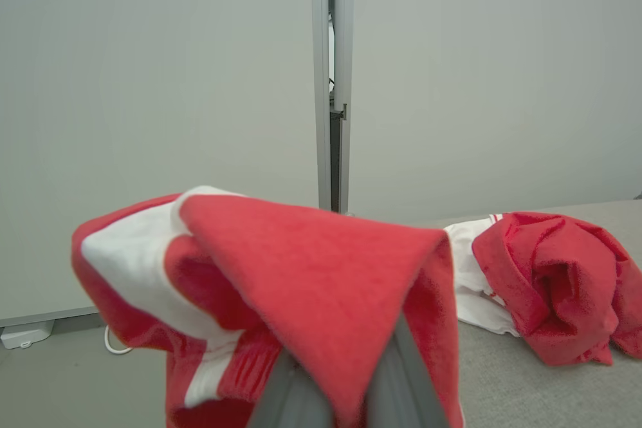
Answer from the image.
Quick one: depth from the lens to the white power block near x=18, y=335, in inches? 27.1
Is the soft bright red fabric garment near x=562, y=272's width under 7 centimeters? no
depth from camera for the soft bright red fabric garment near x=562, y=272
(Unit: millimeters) 221
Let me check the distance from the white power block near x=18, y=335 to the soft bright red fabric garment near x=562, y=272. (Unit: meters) 1.055
